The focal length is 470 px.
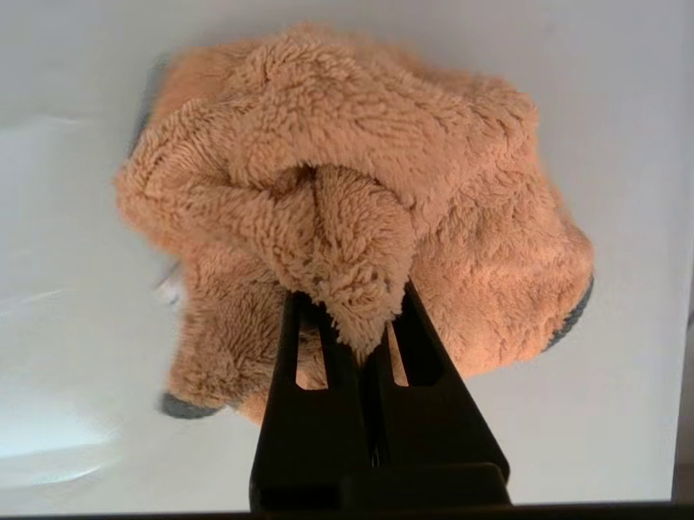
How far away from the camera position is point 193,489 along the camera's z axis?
217 millimetres

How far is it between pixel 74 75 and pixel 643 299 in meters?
0.26

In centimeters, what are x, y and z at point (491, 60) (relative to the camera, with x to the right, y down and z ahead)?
(5.5, -7.7, 18.4)

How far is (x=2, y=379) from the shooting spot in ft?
0.62

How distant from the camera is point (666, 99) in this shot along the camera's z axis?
0.629 feet

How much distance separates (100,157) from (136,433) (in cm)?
12.4

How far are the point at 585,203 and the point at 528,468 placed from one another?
132 millimetres

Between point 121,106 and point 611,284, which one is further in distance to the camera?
point 611,284

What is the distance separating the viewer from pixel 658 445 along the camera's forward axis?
245 mm

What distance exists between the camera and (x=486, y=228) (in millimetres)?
140

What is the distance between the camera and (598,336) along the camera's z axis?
0.720ft

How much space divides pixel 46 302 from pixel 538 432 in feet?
0.76

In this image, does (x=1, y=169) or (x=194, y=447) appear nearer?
(x=1, y=169)

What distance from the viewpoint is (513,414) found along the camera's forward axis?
0.23m

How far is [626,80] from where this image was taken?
0.618 ft

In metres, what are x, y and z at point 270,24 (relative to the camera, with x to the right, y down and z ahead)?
(-0.029, -0.088, 0.172)

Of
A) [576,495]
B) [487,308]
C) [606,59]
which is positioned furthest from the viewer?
[576,495]

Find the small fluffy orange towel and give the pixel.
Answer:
(353, 216)
